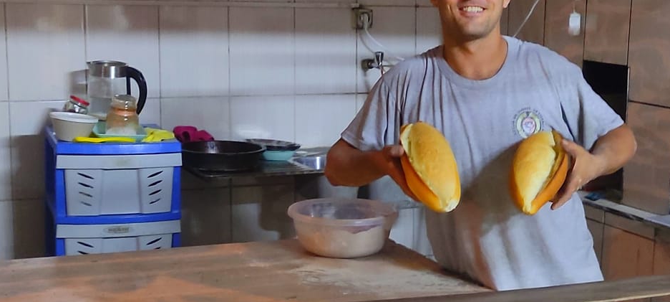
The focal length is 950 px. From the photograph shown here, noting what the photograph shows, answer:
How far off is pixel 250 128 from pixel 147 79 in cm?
50

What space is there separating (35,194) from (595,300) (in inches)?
108

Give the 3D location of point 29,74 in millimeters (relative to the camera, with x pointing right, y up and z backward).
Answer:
(-1191, 296, -3758)

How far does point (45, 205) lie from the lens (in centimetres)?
382

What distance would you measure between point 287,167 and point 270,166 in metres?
0.07

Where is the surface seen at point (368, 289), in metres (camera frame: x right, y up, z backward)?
(0.07, -0.28, -1.87)

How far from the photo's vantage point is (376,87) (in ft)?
7.60

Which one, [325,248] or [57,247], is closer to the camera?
[325,248]

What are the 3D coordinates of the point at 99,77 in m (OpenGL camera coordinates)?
(-0.90, 0.28, -3.69)

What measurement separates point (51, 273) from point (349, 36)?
100.0 inches

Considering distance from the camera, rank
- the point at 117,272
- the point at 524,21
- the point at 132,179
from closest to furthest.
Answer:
the point at 117,272
the point at 132,179
the point at 524,21

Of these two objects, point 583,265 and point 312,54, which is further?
point 312,54

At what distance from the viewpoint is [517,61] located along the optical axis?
86.7 inches

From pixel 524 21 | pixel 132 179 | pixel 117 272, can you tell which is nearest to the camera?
pixel 117 272

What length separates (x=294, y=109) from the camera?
423 centimetres

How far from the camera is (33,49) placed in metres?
3.75

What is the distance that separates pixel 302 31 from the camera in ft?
13.7

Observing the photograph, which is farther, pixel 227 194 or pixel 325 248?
pixel 227 194

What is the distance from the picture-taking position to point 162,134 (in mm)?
3526

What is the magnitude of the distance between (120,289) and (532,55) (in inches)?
42.3

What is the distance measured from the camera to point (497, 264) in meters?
2.09

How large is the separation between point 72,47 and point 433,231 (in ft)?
6.85

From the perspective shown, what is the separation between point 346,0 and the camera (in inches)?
166
